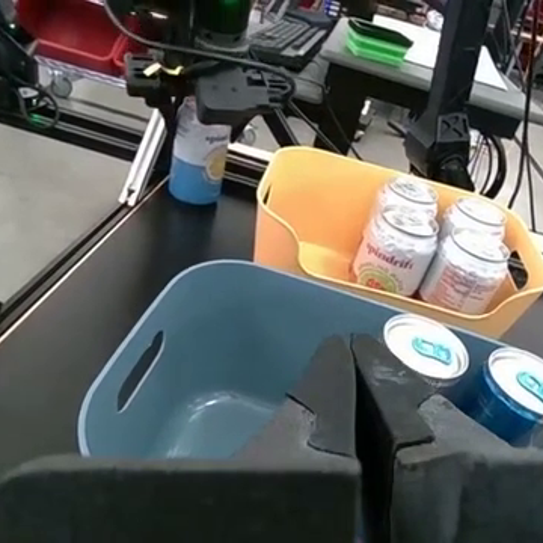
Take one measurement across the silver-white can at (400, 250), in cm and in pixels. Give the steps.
True size ≈ 6.3 cm
Opposite edges: (364, 236), (430, 262)
Apparent size = √((430 - 364)² + (262 - 236)²) = 71 px
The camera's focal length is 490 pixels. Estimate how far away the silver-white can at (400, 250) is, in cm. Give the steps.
Depth = focal length × true size / apparent size = 490 × 6.3 / 71 = 43.5 cm
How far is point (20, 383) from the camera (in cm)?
36.3
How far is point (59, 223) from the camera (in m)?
2.078
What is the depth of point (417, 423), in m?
0.066
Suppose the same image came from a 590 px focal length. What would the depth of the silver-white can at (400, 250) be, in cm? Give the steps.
Depth = focal length × true size / apparent size = 590 × 6.3 / 71 = 52.4 cm
